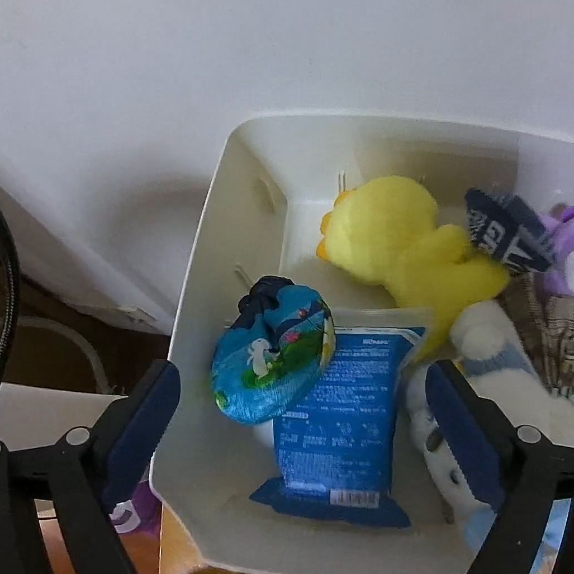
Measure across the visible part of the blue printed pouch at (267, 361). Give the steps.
Physical span ≈ 6.6 cm
Opposite edges: (234, 420), (309, 288)
Span in the image = √((309 − 234)² + (420 − 288)²) = 152 px
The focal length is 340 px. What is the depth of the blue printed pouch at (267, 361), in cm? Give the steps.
Depth = focal length × physical span / span in the image = 340 × 6.6 / 152 = 14.8 cm
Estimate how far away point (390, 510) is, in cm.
13.0
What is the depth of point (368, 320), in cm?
16.7
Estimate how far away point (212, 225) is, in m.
0.165
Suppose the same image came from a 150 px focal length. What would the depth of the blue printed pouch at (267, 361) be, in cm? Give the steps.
Depth = focal length × physical span / span in the image = 150 × 6.6 / 152 = 6.5 cm
